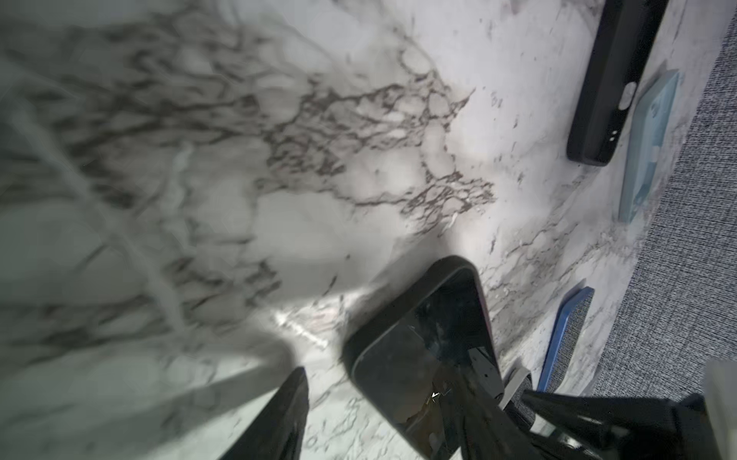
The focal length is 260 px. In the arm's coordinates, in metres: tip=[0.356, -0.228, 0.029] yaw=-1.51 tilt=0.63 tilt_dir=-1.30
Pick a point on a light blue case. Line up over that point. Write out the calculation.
Light blue case: at (651, 115)
Going straight down, the gripper lands at: (353, 356)
Error right in the picture ~ 0.333 m
Error up in the picture ~ 0.100 m
Picture right, in the arm's axes = (cos(yaw), sin(yaw)) = (cos(-1.51), sin(-1.51)) = (0.061, -0.998)
Picture up, in the arm's axes = (-sin(yaw), cos(yaw)) = (0.998, 0.061)
Move = error right * picture right + error up * picture up = 0.333 * (0.061, -0.998) + 0.100 * (0.998, 0.061) = (0.120, -0.326) m
Target = tip + move = (0.356, -0.228) + (0.120, -0.326) = (0.476, -0.554) m
Distance to move = sqrt(0.120**2 + (-0.326)**2) = 0.347 m
Lined up to begin with (within 0.02 m)? 0.347 >= 0.02, so no
